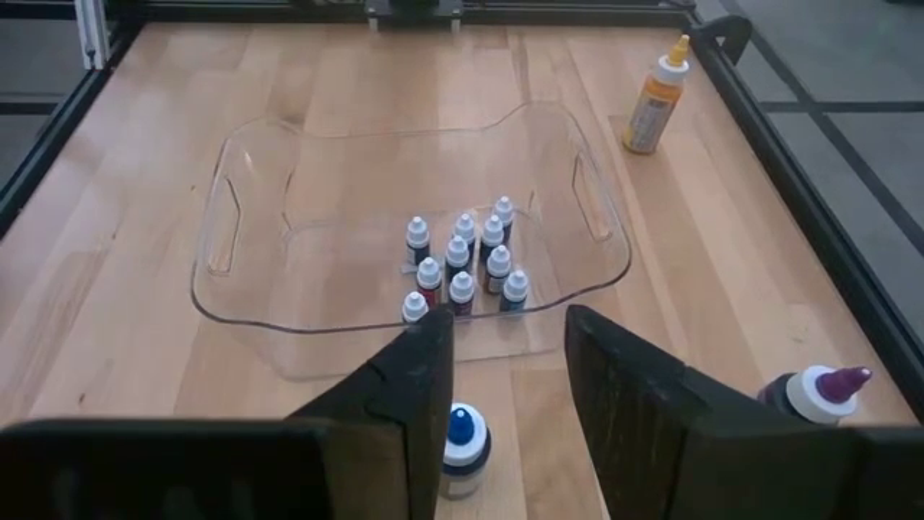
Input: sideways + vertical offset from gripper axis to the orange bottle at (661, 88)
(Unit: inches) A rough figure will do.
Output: The gripper should go 7 inches right and 2 inches up.
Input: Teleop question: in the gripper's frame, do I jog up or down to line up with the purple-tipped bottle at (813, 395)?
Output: It's down.
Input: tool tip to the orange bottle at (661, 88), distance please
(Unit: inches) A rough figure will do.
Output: Around 16 inches to the orange bottle at (661, 88).
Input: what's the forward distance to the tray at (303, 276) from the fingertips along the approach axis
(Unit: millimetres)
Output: Roughly 261 millimetres.
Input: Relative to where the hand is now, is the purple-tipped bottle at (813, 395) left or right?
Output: Right.
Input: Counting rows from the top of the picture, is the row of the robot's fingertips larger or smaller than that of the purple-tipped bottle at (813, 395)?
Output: The row number is smaller for the robot's fingertips.
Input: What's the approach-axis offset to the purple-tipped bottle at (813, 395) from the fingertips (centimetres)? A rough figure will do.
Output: Approx. 12 centimetres.
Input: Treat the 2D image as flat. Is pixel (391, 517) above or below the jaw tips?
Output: Pixel (391, 517) appears below the jaw tips in the 2D image.
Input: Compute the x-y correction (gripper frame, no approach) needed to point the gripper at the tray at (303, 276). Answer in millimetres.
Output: To center the tray at (303, 276) on the tool axis, the gripper moves 142 millimetres left and 92 millimetres down.
